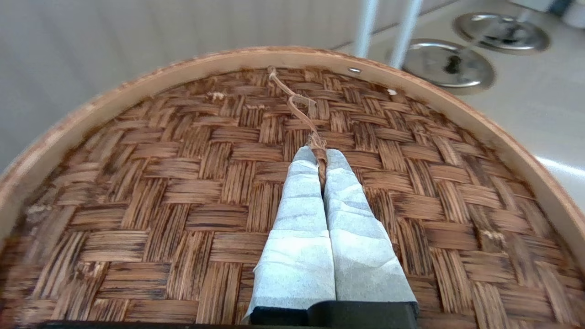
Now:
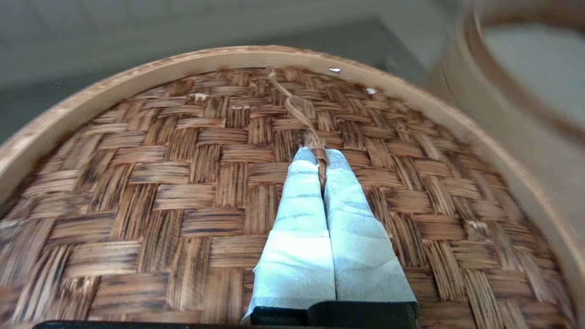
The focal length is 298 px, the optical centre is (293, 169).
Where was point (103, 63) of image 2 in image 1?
out of view
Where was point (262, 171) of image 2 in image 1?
moved
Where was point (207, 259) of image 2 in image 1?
moved
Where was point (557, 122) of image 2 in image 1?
out of view
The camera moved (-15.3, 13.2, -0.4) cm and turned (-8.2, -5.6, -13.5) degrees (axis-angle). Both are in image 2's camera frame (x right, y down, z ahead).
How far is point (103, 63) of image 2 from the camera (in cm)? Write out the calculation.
Same point in image 1: out of view, so can't triangulate
Estimated depth ≈ 61.4 cm
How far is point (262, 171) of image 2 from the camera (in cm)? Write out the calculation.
Same point in image 1: it moved, so can't triangulate
Estimated depth ≈ 14.3 cm
